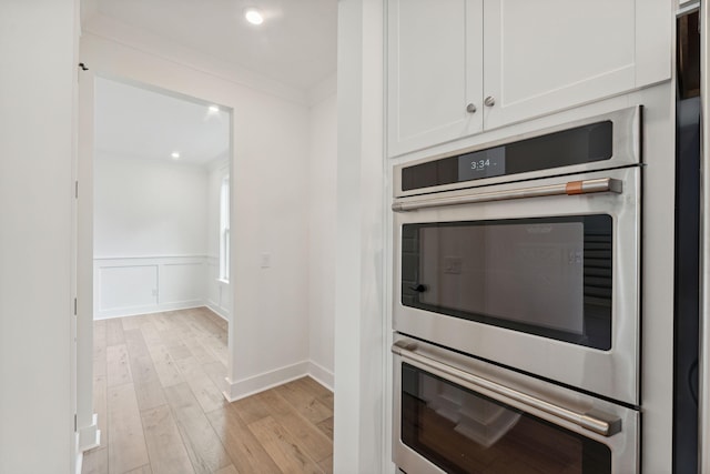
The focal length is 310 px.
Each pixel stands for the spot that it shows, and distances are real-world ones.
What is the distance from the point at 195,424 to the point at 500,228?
2332mm

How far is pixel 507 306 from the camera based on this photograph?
0.93 metres

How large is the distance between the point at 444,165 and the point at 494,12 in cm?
48

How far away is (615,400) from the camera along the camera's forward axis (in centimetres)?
73

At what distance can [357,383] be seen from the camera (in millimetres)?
1280

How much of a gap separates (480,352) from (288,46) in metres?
2.29

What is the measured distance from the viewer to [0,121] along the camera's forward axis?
3.06 feet

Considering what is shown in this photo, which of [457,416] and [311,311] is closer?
[457,416]

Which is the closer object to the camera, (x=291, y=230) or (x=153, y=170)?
(x=291, y=230)

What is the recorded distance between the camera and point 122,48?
6.42ft

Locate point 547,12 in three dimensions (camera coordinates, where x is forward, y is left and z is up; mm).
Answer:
(846, -532, 619)

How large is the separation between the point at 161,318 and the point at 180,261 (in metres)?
1.10

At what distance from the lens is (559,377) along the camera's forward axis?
2.67ft

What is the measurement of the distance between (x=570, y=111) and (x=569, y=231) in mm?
320

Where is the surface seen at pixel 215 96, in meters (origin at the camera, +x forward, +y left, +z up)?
(2.36, 1.07, 1.08)

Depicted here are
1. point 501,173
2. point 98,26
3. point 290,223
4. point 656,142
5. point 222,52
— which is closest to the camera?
point 656,142

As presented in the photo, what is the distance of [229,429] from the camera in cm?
206

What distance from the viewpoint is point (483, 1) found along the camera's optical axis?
3.24ft

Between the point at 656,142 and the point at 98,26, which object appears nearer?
the point at 656,142

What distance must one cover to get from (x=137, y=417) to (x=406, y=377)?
212cm

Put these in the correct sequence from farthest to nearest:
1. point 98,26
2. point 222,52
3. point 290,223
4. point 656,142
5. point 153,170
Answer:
1. point 153,170
2. point 290,223
3. point 222,52
4. point 98,26
5. point 656,142

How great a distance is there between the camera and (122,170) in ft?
16.5

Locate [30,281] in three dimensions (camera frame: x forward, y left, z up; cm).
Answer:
(96, 102, -14)
